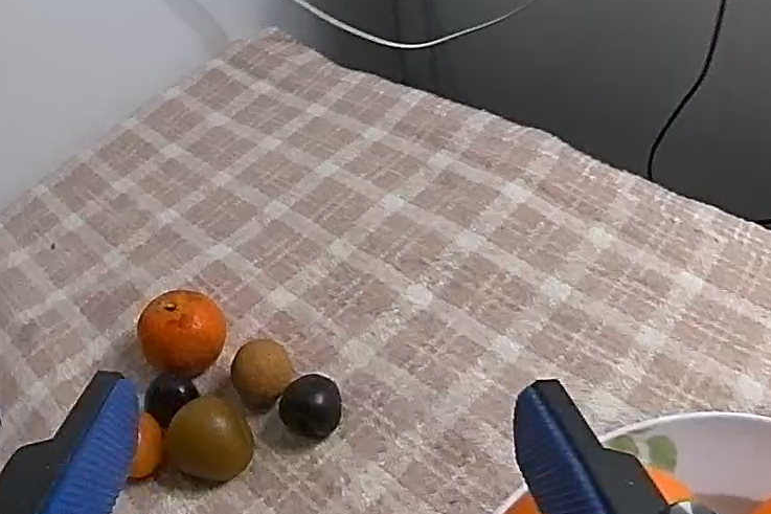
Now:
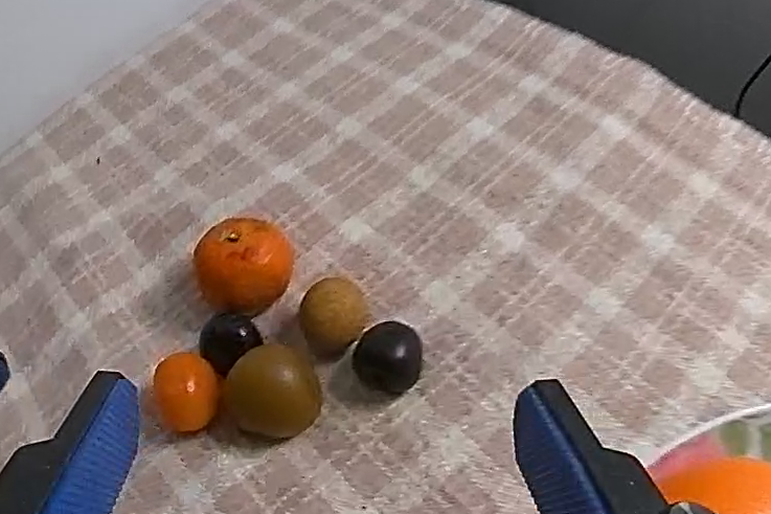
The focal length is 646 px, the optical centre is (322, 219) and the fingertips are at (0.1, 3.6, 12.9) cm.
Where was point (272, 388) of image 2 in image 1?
[209, 436]
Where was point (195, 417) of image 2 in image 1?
[143, 464]
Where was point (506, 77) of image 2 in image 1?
[418, 155]
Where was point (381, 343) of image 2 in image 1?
[303, 393]
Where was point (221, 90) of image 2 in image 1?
[161, 180]
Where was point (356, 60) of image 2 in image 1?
[283, 147]
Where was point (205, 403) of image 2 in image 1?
[151, 452]
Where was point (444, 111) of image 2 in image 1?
[360, 189]
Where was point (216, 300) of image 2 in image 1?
[157, 364]
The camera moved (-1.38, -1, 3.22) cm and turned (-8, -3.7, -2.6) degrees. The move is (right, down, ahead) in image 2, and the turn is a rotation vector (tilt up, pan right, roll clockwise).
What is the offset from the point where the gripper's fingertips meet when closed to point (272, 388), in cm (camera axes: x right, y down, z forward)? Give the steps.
Match in image 1: (209, 436)
Lens distortion: too large to triangulate
Estimated depth ~ 20.3 cm
Right of the camera = (x - centre x) * depth / focal length = (272 - 322) * 20.3 / 646 = -1.6 cm
Down from the camera = (y - centre y) * depth / focal length = (388 - 219) * 20.3 / 646 = 5.3 cm
Offset = (right, down, depth) - fingertips = (-1.6, 5.3, 20.3) - (0.1, 3.6, 12.9) = (-1.7, 1.7, 7.4) cm
Between the fingers? no
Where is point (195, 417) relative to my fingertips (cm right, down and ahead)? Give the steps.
Match in image 1: (143, 464)
Lens distortion: too large to triangulate
Estimated depth ~ 21.1 cm
Right of the camera ~ -4.3 cm
Down from the camera ~ 6.8 cm
Offset = (right, down, depth) - fingertips = (-4.3, 6.8, 21.1) - (0.1, 3.6, 12.9) = (-4.4, 3.2, 8.2) cm
Between the fingers? no
